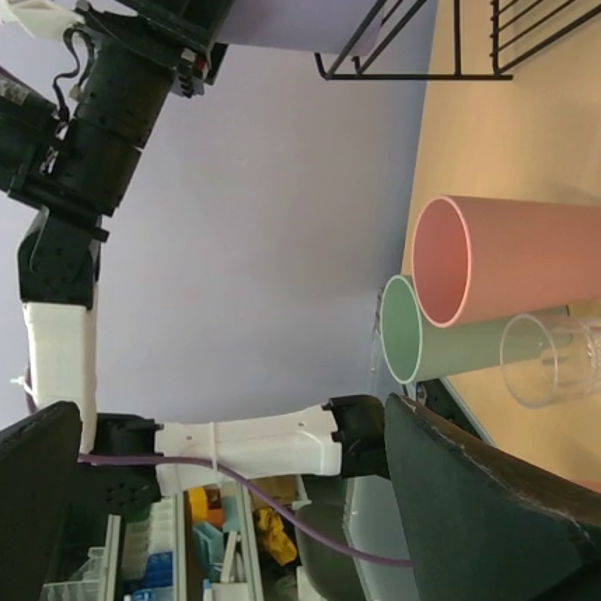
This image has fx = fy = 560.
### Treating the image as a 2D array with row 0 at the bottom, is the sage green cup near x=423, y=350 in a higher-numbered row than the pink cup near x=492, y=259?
no

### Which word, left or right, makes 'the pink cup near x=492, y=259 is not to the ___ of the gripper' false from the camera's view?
right

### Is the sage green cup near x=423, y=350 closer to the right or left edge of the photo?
right

